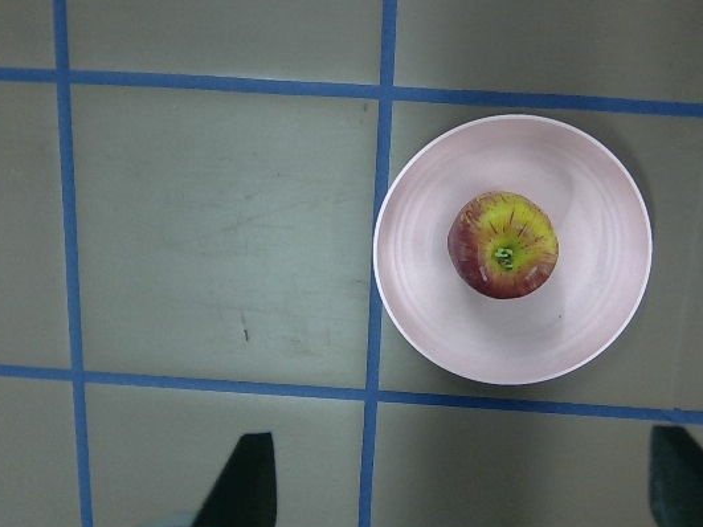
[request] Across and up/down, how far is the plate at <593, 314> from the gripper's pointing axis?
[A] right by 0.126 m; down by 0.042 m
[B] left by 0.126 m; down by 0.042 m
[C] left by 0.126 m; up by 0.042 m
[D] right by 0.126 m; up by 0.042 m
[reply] A
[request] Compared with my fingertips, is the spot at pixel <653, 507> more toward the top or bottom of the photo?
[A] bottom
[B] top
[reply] A
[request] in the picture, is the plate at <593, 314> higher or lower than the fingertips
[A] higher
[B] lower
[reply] A
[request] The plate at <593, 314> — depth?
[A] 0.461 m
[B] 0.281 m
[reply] A
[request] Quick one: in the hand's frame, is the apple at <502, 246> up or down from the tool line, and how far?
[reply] up by 0.018 m
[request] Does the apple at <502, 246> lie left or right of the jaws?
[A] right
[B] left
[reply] A
